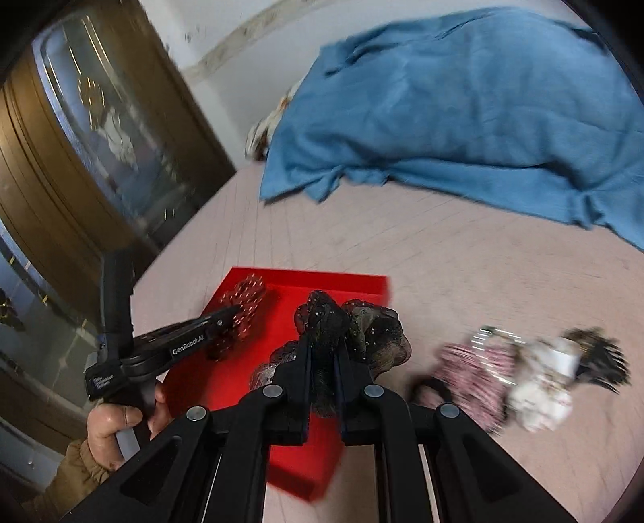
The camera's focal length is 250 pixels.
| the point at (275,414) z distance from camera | 2.7 in. |
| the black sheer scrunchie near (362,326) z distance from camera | 5.0 in. |
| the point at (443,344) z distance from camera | 8.6 in. |
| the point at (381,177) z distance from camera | 17.9 in. |
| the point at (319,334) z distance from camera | 4.6 in. |
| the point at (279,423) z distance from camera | 2.6 in. |
